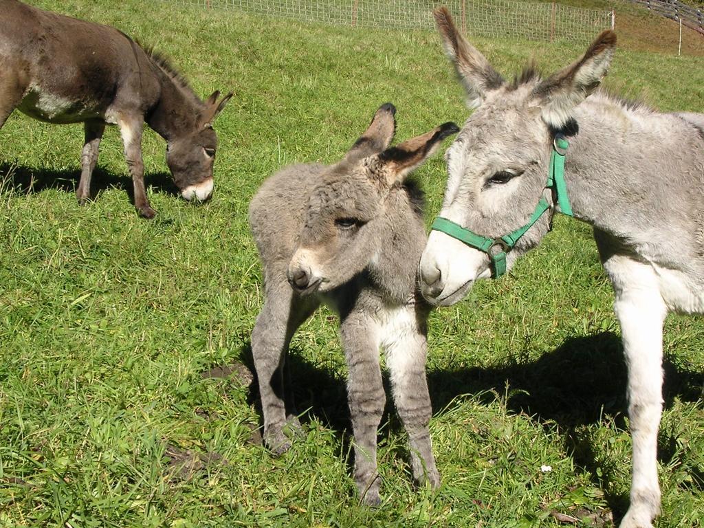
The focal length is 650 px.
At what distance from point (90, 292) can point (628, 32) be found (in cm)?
3649

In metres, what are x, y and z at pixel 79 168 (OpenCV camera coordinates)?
(-3.14, -1.10, 7.51)

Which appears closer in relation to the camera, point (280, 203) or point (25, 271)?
point (280, 203)

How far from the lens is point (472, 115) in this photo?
3031 millimetres

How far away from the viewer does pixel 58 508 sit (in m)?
2.70

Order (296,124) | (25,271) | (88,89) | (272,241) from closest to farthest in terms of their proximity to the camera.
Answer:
1. (272,241)
2. (25,271)
3. (88,89)
4. (296,124)

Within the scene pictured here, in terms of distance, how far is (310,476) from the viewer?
324 centimetres

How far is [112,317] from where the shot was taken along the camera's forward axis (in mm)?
4344

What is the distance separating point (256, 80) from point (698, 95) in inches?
556

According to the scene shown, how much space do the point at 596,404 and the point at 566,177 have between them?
1813 mm

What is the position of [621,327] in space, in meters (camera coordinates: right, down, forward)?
(1.35, 0.32, 3.27)

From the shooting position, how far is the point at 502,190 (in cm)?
294

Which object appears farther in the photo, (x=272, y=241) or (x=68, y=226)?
(x=68, y=226)

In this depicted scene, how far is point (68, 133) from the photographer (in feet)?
27.7

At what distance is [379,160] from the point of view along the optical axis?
10.7 feet

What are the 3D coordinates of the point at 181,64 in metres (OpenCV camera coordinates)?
(-2.98, -3.49, 11.41)

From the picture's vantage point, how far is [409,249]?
11.0 feet

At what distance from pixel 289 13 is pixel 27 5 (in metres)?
13.7

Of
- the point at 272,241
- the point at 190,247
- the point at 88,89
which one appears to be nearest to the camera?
the point at 272,241

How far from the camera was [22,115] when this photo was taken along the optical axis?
28.4 ft

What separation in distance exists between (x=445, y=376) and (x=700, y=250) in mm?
1808

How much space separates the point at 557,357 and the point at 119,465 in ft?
9.92

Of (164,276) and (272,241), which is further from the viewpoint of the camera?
(164,276)
